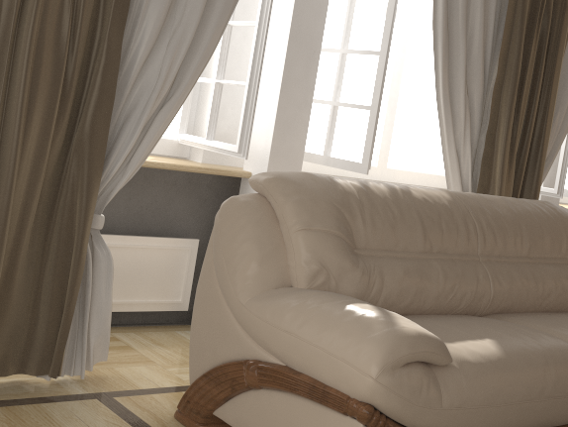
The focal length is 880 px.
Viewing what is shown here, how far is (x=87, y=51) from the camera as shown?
318 cm

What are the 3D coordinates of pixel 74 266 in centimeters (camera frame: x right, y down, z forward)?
(-73, 18, 320)

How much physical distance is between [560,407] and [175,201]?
2168mm

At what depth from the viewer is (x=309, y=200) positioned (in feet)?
9.78

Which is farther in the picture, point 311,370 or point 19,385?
point 19,385

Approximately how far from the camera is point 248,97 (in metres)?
3.79

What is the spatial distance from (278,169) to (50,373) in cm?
147

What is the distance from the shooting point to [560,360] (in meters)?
2.87

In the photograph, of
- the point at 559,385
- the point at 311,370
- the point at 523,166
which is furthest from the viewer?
the point at 523,166

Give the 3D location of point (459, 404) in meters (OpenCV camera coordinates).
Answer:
(0.51, 0.55, 2.53)

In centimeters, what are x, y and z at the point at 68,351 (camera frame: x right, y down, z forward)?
(-79, 50, 338)

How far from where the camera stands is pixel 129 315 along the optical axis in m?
4.28

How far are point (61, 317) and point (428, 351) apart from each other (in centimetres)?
143

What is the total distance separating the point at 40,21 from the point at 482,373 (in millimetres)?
1827

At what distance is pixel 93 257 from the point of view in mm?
3362

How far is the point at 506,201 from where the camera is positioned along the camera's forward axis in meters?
3.73

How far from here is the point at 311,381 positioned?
254cm

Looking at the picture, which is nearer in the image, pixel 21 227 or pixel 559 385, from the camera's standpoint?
pixel 559 385

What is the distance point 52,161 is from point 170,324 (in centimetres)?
145

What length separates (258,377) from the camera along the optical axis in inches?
108

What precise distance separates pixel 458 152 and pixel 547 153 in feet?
2.31

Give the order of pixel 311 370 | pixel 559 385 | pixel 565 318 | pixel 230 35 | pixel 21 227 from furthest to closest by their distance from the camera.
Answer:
pixel 230 35 > pixel 565 318 > pixel 21 227 > pixel 559 385 > pixel 311 370

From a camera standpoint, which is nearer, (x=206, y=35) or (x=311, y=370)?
(x=311, y=370)
